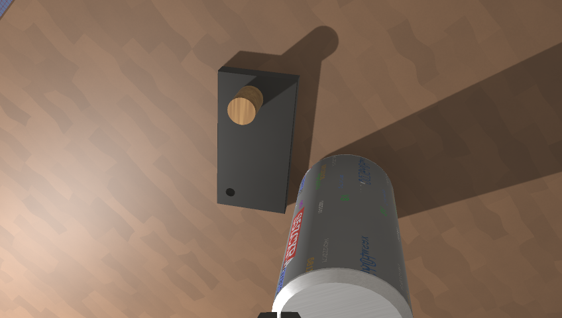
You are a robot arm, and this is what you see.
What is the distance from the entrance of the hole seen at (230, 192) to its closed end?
0.4 cm.
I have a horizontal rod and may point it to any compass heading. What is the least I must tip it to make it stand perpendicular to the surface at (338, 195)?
0°.
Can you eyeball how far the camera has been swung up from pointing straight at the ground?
28°.
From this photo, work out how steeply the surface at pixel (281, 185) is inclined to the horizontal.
0°.
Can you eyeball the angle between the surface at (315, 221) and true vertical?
0°.
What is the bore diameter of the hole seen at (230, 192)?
0.7 cm.
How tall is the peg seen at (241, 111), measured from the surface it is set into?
2.4 cm.
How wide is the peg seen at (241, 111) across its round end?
1.7 cm.
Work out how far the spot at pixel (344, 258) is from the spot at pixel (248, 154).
12.0 cm.
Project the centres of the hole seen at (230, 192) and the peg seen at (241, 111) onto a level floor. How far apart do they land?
7.4 cm.
